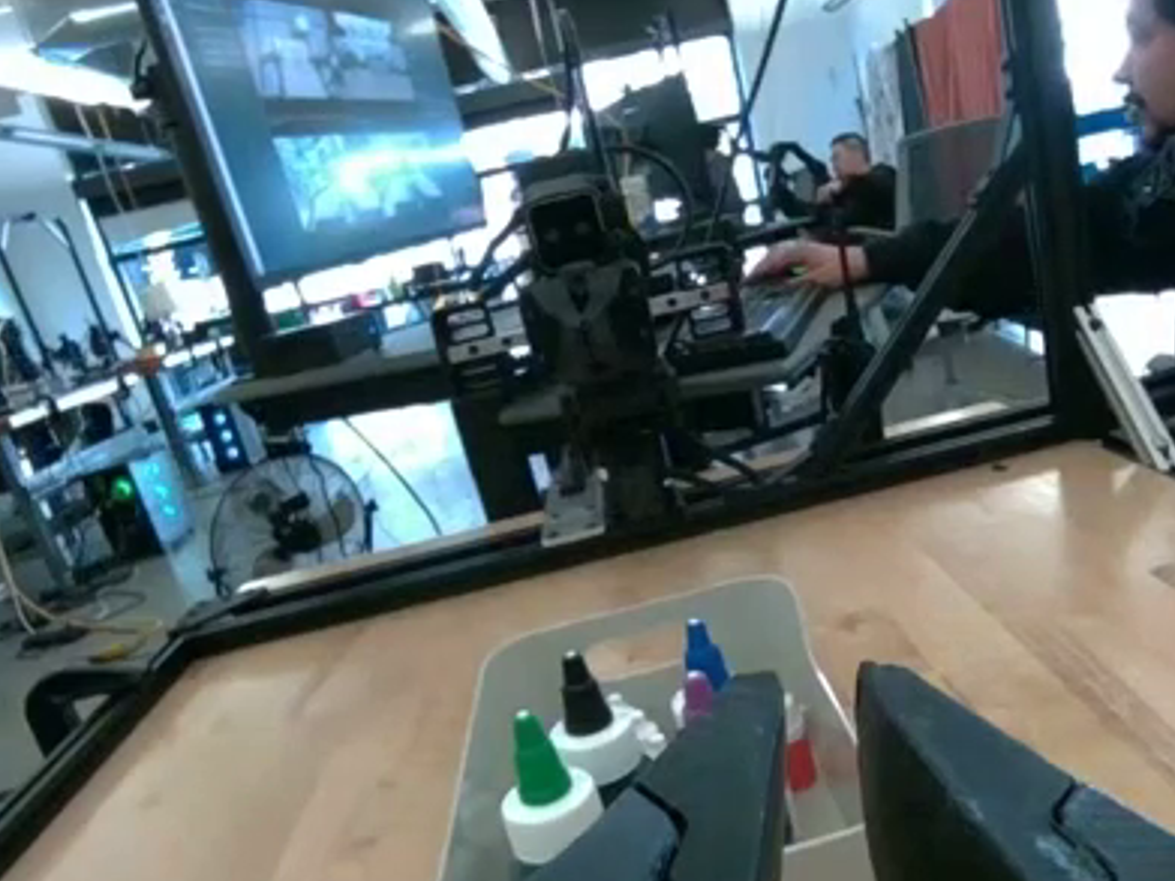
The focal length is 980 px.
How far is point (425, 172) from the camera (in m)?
1.512
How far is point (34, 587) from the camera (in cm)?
417.5
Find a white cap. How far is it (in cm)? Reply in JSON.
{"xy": [542, 828], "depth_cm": 27.1}
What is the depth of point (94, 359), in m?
4.388
